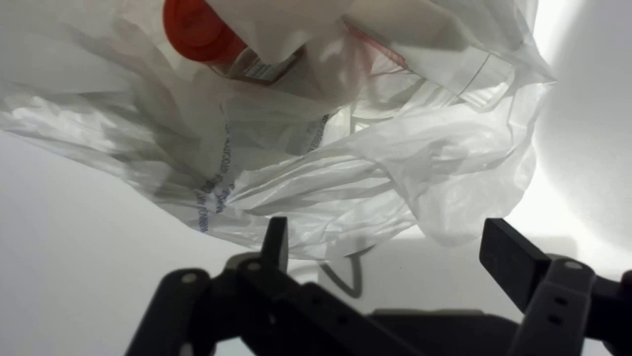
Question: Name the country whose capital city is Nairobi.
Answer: Nairobi is the capital of Kenya.

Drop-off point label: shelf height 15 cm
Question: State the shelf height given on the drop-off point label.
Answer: 15 cm

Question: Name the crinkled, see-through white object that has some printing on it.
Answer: It is a plastic bag.

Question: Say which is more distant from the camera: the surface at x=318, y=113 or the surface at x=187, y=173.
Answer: The surface at x=318, y=113 is further away.

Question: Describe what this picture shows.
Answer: A crinkled, translucent white plastic bag with a few items inside lies on a pale surface, with black gripper fingers at the bottom edge.

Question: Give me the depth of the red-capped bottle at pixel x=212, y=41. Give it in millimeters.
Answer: It's 193 mm away.

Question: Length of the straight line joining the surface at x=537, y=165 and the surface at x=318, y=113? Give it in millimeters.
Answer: About 160 mm apart.

